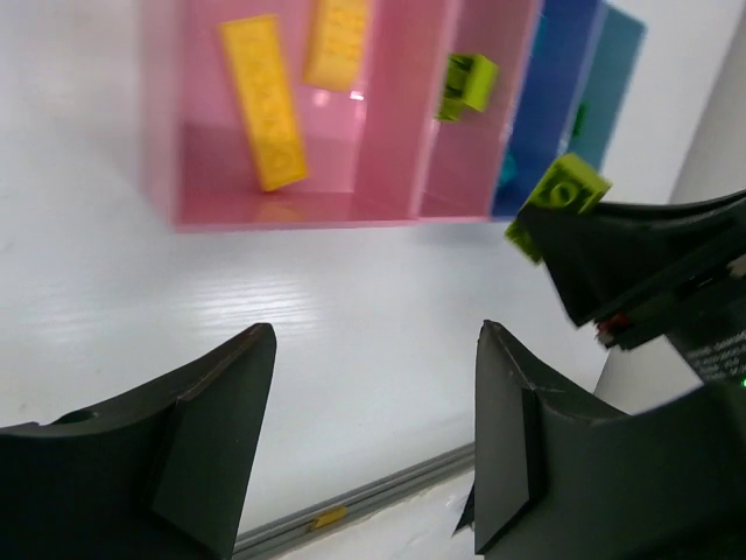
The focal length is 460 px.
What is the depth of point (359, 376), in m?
0.429
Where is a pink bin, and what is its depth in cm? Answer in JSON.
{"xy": [387, 166], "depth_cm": 31.0}
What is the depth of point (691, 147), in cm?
73.8
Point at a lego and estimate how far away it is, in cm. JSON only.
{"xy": [250, 40], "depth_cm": 25.5}
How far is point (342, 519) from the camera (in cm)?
49.7
